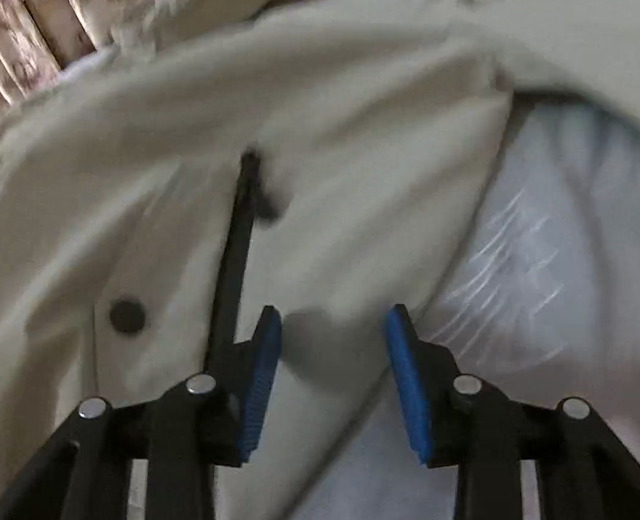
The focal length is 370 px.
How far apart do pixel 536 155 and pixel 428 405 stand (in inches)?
4.81

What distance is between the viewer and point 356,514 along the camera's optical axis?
9.2 centimetres

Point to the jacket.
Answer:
(271, 110)

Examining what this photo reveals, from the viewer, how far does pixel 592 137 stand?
13.3 cm

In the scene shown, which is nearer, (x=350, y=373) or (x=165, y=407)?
(x=165, y=407)

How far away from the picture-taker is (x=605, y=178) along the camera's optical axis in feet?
0.397

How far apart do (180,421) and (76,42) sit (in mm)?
779

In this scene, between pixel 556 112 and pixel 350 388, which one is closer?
pixel 350 388

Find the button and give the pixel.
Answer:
[127, 316]

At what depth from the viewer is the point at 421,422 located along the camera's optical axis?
73mm

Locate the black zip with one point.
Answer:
(235, 255)

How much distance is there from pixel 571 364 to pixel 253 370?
0.094m

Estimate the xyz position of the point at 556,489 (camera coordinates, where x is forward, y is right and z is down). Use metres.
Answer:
(0.051, 0.045, 0.047)

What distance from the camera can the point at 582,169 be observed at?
0.127 m

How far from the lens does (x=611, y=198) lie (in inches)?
4.56

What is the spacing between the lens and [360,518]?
0.091 meters

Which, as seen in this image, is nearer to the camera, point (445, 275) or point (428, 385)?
point (428, 385)

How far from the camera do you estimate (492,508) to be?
0.047 m

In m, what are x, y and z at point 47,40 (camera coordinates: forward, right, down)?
(0.480, -0.538, -0.401)

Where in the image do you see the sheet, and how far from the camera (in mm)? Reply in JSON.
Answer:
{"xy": [604, 304], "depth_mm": 98}
